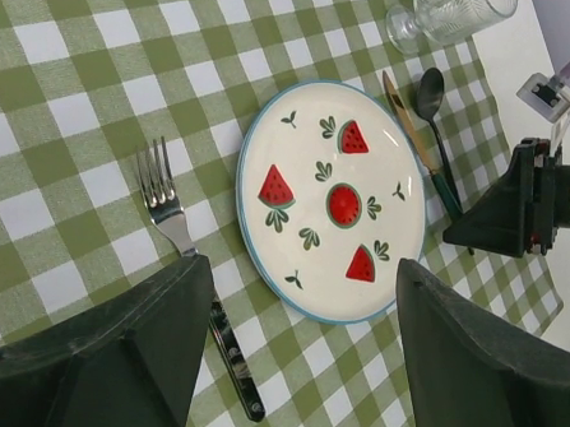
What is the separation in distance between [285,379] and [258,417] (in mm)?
36

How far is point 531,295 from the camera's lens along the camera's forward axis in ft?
1.978

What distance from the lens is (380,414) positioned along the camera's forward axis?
441 millimetres

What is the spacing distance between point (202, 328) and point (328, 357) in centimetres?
29.6

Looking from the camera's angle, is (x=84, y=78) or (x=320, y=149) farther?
(x=320, y=149)

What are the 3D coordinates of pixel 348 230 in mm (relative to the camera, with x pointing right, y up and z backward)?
(56, -14, -435)

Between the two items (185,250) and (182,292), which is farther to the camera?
(185,250)

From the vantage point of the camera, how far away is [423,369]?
10.6 centimetres

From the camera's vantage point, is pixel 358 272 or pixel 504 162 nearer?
pixel 358 272

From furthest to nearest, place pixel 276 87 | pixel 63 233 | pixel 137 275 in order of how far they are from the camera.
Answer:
pixel 276 87, pixel 137 275, pixel 63 233

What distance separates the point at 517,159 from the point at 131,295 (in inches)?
15.30

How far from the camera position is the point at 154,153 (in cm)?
35.0

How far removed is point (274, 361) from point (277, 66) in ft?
0.785

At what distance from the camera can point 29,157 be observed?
0.308 meters

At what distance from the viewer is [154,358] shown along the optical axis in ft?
0.333

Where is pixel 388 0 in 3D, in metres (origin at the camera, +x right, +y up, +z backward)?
(0.108, 0.223, -0.513)

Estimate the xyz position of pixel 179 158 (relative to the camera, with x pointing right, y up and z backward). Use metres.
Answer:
(-0.075, 0.039, -0.362)

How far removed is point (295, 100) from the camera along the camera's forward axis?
0.411 meters

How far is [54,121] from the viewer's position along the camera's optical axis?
318 millimetres

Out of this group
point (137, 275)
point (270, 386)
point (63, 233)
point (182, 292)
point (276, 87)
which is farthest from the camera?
point (276, 87)

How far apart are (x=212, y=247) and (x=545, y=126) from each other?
21.30 inches

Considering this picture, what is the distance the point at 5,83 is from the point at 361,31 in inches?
12.49

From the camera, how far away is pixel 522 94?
16.33 inches
